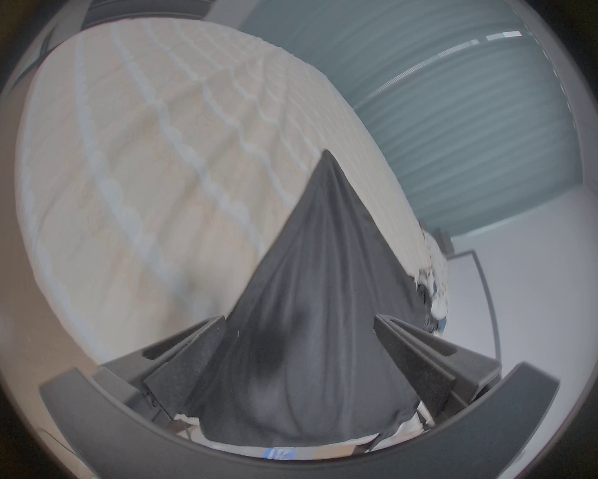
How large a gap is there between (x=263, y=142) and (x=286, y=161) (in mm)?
42

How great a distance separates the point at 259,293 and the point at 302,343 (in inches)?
2.62

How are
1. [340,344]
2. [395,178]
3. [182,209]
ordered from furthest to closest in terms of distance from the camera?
1. [395,178]
2. [340,344]
3. [182,209]

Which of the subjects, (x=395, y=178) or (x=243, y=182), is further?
(x=395, y=178)

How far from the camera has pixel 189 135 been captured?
0.13m

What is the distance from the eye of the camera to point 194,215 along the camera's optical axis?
11.8cm

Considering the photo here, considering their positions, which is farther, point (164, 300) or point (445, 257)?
point (445, 257)

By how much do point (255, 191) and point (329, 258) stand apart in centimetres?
12.3

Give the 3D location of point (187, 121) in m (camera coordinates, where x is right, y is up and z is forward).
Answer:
(-0.120, 0.127, 0.129)

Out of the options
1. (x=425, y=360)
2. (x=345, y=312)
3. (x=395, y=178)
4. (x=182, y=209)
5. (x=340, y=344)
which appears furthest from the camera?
(x=395, y=178)

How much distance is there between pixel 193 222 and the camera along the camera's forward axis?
11.6 centimetres

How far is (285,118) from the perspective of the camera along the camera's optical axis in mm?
255

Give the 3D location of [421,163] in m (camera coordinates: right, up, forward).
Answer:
(1.134, 0.707, 1.191)

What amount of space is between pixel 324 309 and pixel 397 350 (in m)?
0.12

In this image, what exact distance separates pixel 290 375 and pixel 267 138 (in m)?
0.28

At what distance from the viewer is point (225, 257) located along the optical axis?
12.7 centimetres

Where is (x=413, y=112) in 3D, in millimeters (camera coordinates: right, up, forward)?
(966, 1073, 956)

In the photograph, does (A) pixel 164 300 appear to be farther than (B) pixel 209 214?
No

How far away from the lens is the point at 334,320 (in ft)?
0.59

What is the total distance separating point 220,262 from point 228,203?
0.06m

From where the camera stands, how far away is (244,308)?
11.8 cm

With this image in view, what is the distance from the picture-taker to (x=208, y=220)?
0.12m

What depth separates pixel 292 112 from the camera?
11.34 inches
